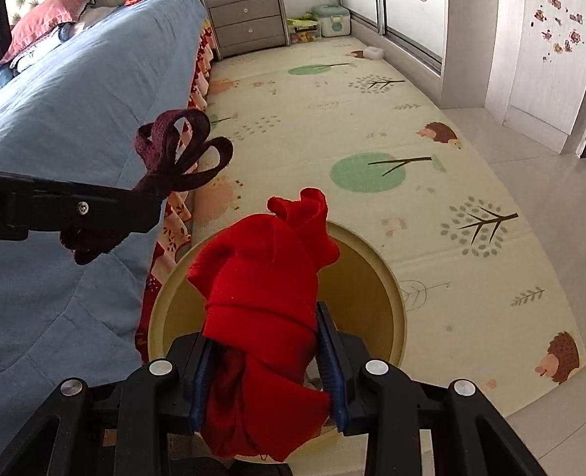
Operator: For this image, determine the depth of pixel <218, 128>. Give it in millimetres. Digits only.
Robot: 1008
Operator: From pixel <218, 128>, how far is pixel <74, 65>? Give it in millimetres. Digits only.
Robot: 709
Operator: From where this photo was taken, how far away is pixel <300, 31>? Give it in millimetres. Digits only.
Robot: 1491
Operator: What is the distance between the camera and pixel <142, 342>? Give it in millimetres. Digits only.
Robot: 341
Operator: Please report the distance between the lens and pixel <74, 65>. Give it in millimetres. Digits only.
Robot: 313
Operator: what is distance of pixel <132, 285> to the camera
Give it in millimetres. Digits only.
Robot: 342
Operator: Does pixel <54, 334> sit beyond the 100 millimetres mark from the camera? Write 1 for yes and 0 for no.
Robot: 1
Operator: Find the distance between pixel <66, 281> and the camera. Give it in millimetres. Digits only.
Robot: 234
